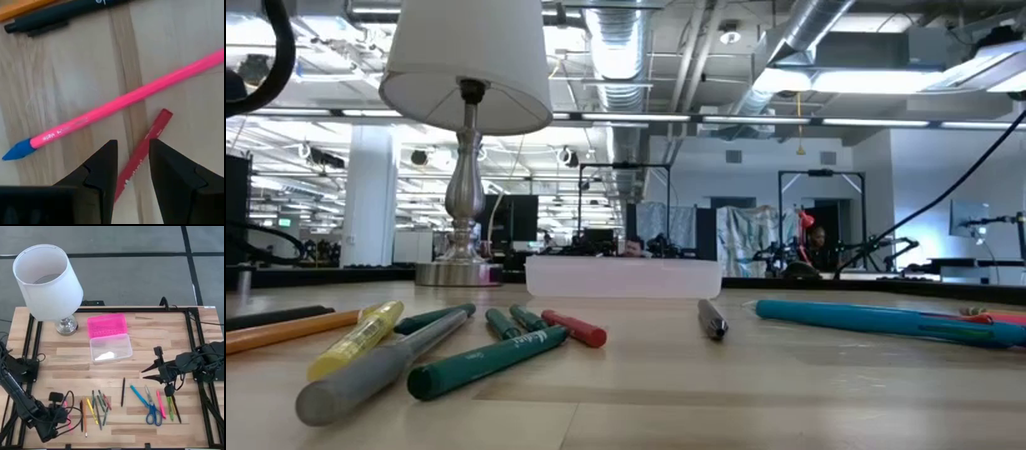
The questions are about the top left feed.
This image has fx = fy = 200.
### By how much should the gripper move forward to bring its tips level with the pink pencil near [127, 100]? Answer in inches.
1.4 in.

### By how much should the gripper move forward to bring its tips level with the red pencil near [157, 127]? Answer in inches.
1.2 in.

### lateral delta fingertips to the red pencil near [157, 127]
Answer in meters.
0.019 m right.

